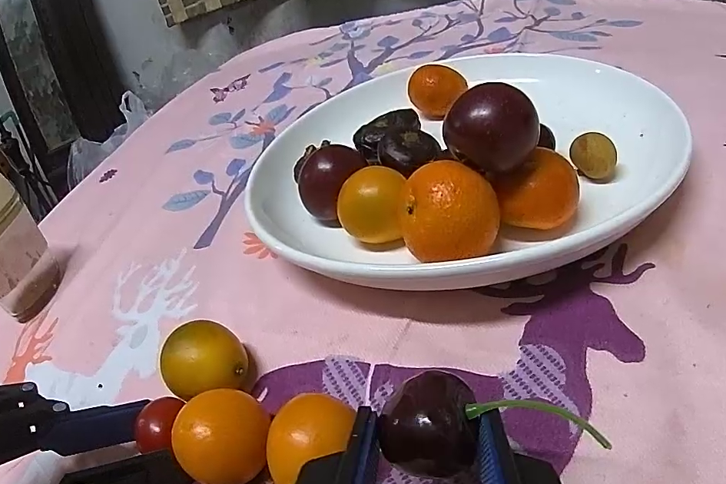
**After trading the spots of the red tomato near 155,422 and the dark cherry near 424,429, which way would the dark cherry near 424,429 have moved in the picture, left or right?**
left

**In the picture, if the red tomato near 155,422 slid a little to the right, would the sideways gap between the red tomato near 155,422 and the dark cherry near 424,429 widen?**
no

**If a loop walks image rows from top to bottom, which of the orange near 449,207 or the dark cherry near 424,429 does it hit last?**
the dark cherry

